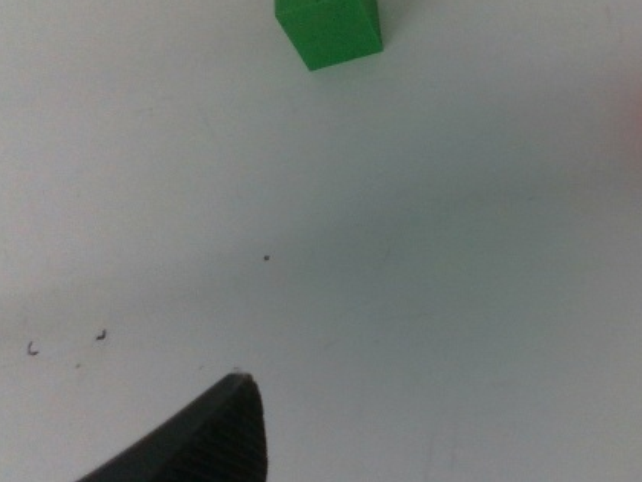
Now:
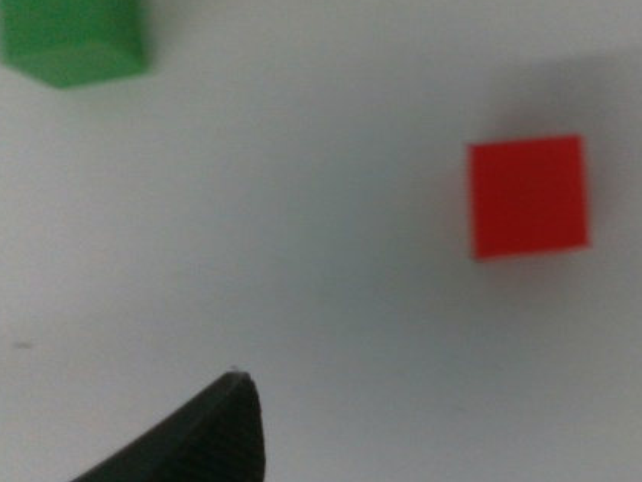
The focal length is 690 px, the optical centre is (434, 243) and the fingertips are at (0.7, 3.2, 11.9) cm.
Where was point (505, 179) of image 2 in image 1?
out of view
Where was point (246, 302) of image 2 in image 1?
[459, 210]
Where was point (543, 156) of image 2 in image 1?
out of view
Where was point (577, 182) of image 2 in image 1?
out of view
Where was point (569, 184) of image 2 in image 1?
out of view
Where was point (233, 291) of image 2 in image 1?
[447, 202]
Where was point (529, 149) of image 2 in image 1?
out of view
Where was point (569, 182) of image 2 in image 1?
out of view
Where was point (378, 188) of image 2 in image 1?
[578, 108]
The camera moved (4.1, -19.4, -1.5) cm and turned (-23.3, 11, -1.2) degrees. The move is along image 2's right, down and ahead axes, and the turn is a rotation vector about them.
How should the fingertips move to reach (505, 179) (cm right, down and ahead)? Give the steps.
Match in image 1: out of view, so can't triangulate
Depth by eye ≈ 29.6 cm
Right of the camera = (x - centre x) × depth / focal length = (505 - 434) × 29.6 / 690 = 3.0 cm
Down from the camera = (y - centre y) × depth / focal length = (179 - 243) × 29.6 / 690 = -2.7 cm
From the fingertips = (right, down, depth) - fingertips = (3.0, -2.7, 29.6) - (0.7, 3.2, 11.9) = (2.3, -5.9, 17.7) cm
Between the fingers? no
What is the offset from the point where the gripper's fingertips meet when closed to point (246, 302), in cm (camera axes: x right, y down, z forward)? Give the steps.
Match in image 1: (459, 210)
Lens distortion: small
Without the rotation = (459, 210) rotated by (23.3, -11, 1.2) degrees = (323, -98)
Disparity in y = -98 - 302 = -400 px
Pixels from centre = -98 - 243 = -341 px
Depth = (focal length × move down - pixels from centre × move ahead) / disparity = (690 × (-19.4) - (-341) × (-1.5)) / (-400) = (-13386 - 511.5) / (-400) = -13897.5 / (-400) = 34.7 cm
Right of the camera = (x - centre x) × depth / focal length = (246 - 434) × 34.7 / 690 = -9.5 cm
Down from the camera = (y - centre y) × depth / focal length = (302 - 243) × 34.7 / 690 = 3.0 cm
From the fingertips = (right, down, depth) - fingertips = (-9.5, 3.0, 34.7) - (0.7, 3.2, 11.9) = (-10.2, -0.2, 22.8) cm
Between the fingers? no
